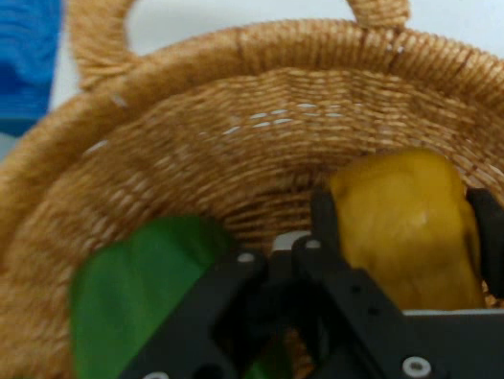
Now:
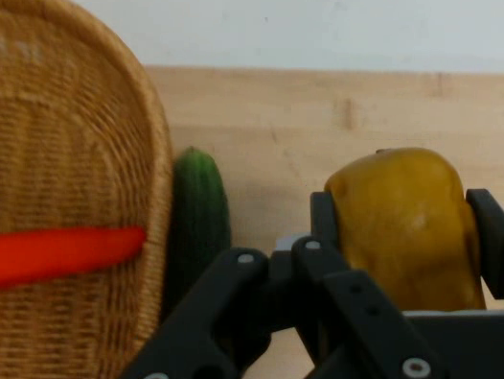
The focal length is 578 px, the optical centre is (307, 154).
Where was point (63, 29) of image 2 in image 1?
[421, 86]
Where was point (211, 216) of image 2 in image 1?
out of view
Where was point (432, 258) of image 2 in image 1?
moved
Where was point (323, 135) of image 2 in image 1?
out of view
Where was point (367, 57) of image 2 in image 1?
out of view
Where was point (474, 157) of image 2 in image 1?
out of view
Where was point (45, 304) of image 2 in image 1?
out of view
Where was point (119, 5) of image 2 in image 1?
hidden
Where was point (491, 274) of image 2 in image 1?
on the gripper
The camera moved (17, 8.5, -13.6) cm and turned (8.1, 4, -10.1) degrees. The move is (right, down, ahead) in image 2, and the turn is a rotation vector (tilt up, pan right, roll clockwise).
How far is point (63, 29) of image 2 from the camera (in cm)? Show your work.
Same point in image 1: (421, 86)
Lens distortion: small
With the camera's turn undone = (421, 86) rotated by (-8.1, -4, 10.1) degrees = (382, 185)
Shift in x = 382 - 63 = 319 px
Pixels from centre = 382 - 307 = 75 px
Depth = (focal length × move right - pixels from centre × move ahead) / shift = (578 × 17 - 75 × (-13.6)) / 319 = (9826 - (-1020)) / 319 = 10846 / 319 = 34.0 cm
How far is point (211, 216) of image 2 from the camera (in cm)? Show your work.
Same point in image 1: out of view, so can't triangulate
Estimated depth ≈ 33.0 cm
